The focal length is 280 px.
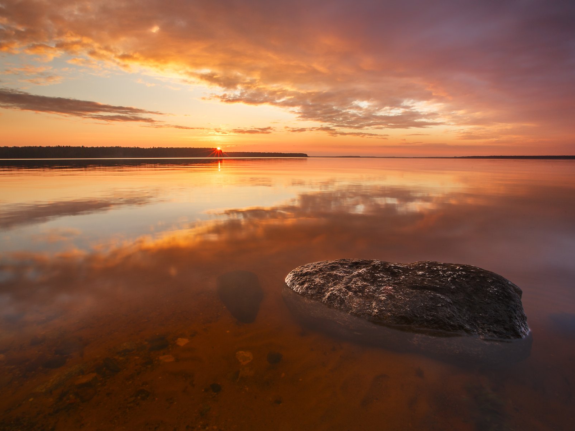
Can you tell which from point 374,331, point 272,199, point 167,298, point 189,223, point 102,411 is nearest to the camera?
point 102,411

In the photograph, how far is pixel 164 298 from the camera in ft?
15.9

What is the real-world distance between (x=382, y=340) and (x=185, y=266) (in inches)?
171

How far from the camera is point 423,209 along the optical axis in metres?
12.1

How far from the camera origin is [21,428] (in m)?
2.56

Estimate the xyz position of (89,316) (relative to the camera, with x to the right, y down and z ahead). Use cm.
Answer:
(-301, 153, 432)

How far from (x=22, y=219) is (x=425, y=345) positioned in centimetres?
1303

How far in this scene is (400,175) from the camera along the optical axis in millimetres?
31670

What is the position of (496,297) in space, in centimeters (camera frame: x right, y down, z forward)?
(314, 123, 411)

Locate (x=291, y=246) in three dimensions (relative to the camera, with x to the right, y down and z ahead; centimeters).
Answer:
(12, 85, 760)

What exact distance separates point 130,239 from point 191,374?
5852 millimetres

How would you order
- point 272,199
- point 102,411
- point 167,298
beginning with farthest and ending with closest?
point 272,199
point 167,298
point 102,411

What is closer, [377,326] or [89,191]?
[377,326]

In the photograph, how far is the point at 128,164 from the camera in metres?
50.8

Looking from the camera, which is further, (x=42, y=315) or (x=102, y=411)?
(x=42, y=315)

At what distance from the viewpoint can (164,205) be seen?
41.0ft

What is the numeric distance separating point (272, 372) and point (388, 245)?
535cm

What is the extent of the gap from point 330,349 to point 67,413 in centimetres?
284

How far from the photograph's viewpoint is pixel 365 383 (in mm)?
3122

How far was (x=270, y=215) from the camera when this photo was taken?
11097mm

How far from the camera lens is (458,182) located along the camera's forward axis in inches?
952

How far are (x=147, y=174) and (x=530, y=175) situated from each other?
138 feet

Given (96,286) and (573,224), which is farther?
(573,224)
